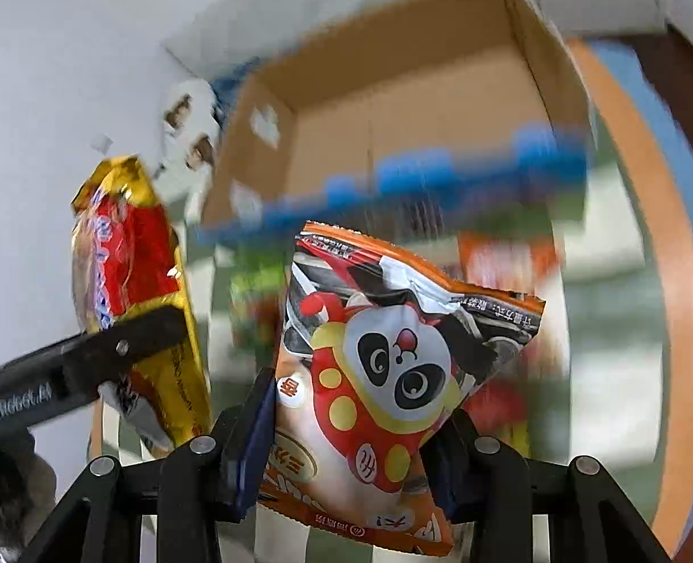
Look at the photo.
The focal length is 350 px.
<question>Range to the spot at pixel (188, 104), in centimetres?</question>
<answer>127.9 centimetres, roughly.</answer>
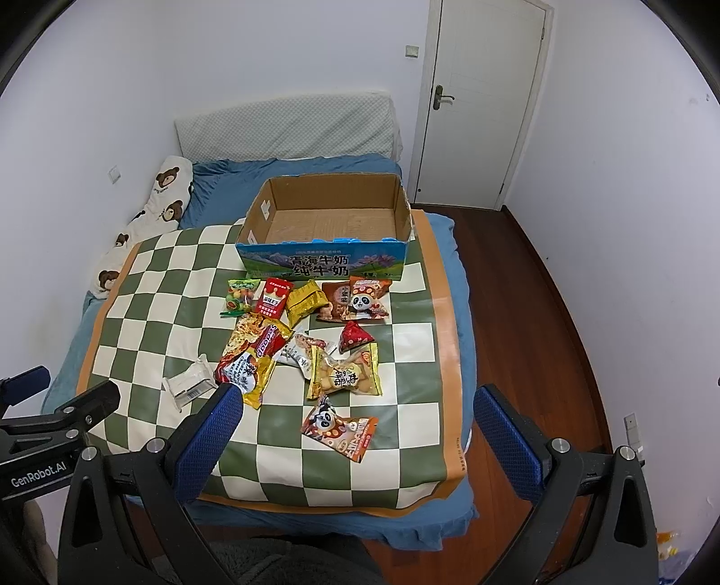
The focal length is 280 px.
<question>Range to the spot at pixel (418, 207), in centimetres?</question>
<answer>207.4 centimetres, roughly.</answer>
